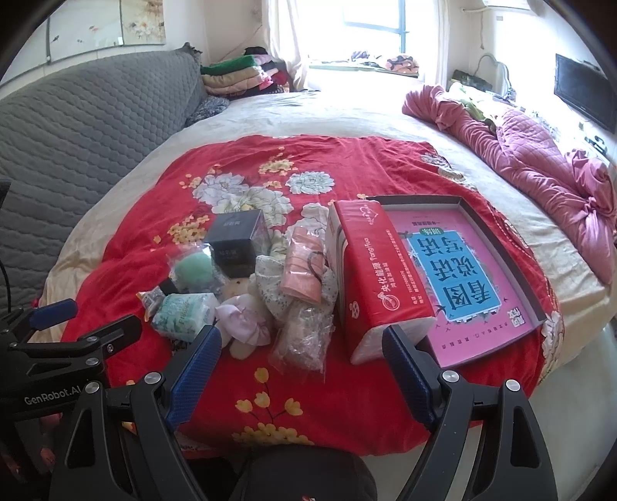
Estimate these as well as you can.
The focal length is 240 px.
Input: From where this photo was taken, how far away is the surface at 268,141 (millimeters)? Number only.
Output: 645
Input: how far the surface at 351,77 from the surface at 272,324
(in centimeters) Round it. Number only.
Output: 302
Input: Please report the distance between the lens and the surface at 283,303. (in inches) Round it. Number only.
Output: 10
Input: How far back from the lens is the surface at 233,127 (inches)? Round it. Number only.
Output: 34
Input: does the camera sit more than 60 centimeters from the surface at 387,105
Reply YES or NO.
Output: YES
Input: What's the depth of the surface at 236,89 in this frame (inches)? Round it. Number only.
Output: 57
